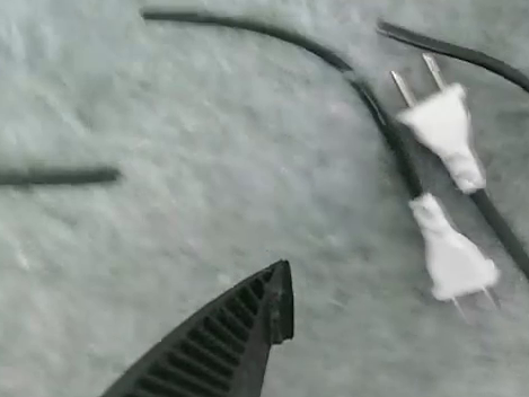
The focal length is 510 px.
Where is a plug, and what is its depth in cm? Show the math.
Pixel: (440, 121)
Edge pixels: (421, 143), (465, 106)
Size in the image = sqrt((465 - 421)^2 + (143 - 106)^2) = 57 px
Real size ≈ 2.0 cm
Distance = focal length * real size / size in the image = 510 * 2.0 / 57 = 17.9 cm
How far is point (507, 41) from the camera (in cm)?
19.3
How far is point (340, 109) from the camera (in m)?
0.186
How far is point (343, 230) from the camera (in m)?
0.193
